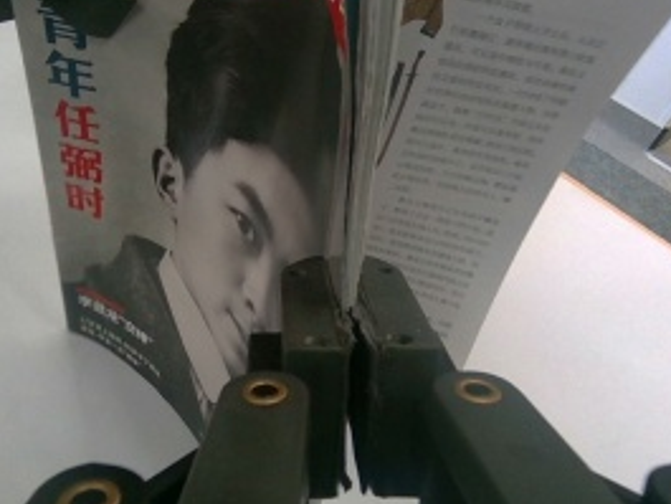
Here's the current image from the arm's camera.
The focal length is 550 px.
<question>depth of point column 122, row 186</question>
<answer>Somewhere near 0.213 metres.</answer>
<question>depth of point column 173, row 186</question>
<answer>Somewhere near 0.191 metres.</answer>
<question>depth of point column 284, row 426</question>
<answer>Somewhere near 0.064 metres.</answer>
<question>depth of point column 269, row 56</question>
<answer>Somewhere near 0.137 metres.</answer>
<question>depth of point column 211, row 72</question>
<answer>Somewhere near 0.153 metres.</answer>
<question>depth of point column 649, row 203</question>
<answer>Somewhere near 1.575 metres.</answer>
